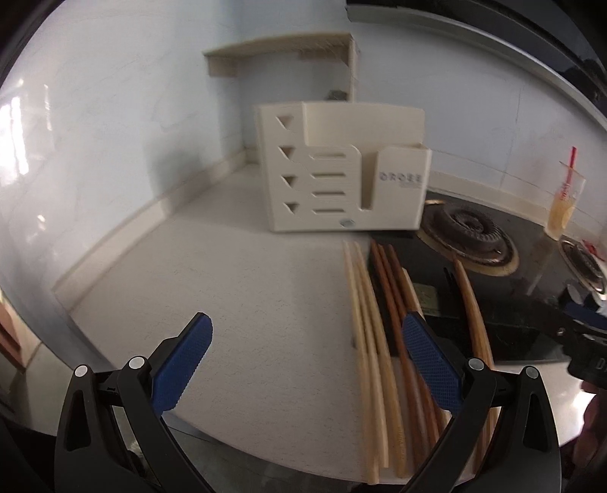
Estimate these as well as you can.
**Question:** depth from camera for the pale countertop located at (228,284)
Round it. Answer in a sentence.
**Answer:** From the viewpoint of this photo, the pale countertop located at (228,284) is 9 inches away.

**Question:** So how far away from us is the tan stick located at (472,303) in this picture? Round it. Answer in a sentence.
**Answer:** The camera is separated from the tan stick located at (472,303) by 8 inches.

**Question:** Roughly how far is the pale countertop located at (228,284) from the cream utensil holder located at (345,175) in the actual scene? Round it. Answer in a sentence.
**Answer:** In the real scene, the pale countertop located at (228,284) and the cream utensil holder located at (345,175) are separated by 7 inches, point to point.

